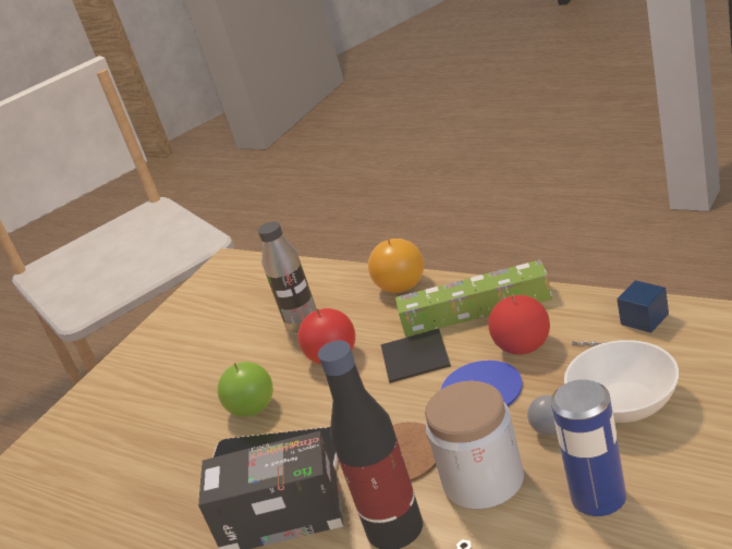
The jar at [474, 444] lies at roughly 97 centimetres from the camera.
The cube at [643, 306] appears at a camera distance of 116 centimetres.
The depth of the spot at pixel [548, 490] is 102 centimetres.
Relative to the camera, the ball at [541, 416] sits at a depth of 106 centimetres.
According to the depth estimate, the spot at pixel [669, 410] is 107 centimetres from the camera.
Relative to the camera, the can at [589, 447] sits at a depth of 92 centimetres.
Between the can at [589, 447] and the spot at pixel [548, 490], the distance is 12 centimetres.
